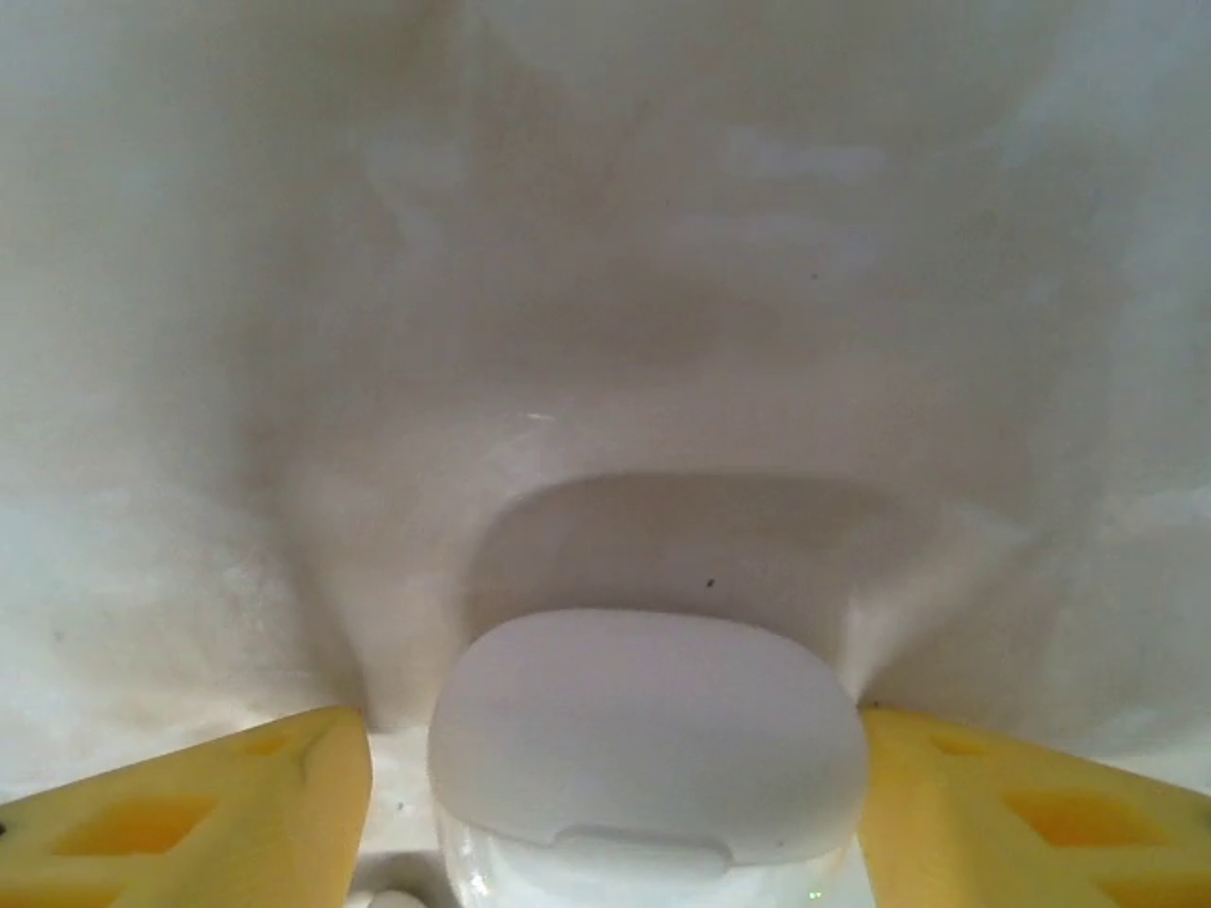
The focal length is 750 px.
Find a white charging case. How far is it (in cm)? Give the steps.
Position in the image: (640, 757)
Opposite edges: (430, 758), (865, 758)
Span in pixels = 865 - 430 = 435 px
Actual span: about 4.5 cm
Distance from the camera = focal length * actual span / span in pixels = 750 * 4.5 / 435 = 7.8 cm
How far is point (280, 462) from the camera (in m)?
0.079
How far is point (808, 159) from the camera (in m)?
0.061
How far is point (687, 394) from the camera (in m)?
0.072
